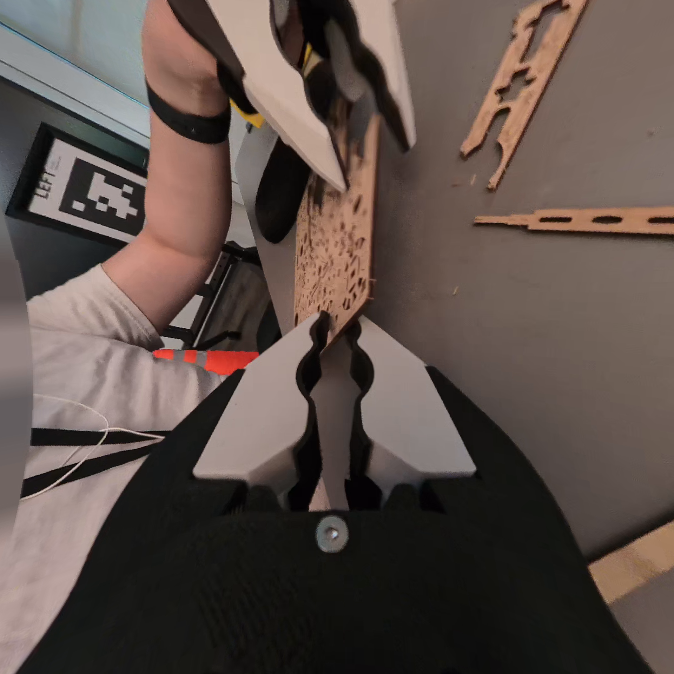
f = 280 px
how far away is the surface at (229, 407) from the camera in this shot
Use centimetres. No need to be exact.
8 cm
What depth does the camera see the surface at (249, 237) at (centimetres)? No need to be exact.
271 cm
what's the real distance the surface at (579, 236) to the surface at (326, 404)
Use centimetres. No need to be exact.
17 cm
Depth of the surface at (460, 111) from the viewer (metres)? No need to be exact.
0.16 m
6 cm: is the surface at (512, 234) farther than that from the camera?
yes
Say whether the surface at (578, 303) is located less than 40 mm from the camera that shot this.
no
